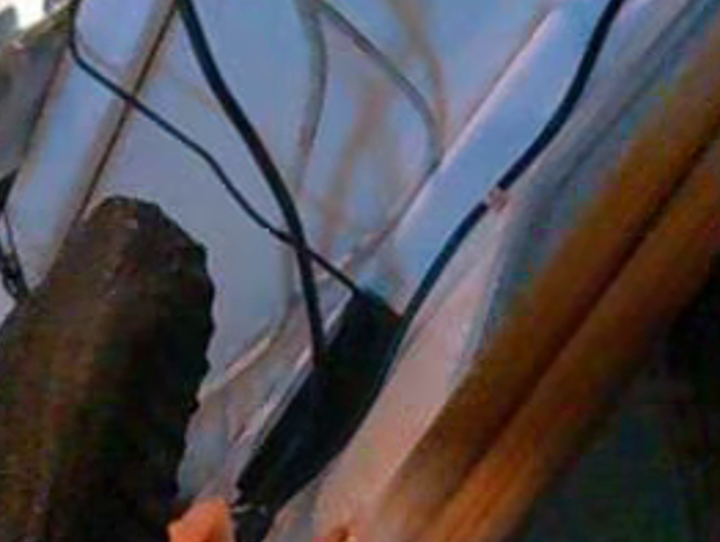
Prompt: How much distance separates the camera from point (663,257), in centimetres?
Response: Roughly 8.3 cm

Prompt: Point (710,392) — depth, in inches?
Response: Roughly 3.4 in

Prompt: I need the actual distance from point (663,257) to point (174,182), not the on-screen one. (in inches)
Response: Roughly 20.5 in

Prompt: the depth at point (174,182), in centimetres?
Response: Roughly 58.6 cm

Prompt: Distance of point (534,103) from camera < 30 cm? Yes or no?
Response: No

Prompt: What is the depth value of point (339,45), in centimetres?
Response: Roughly 51.1 cm

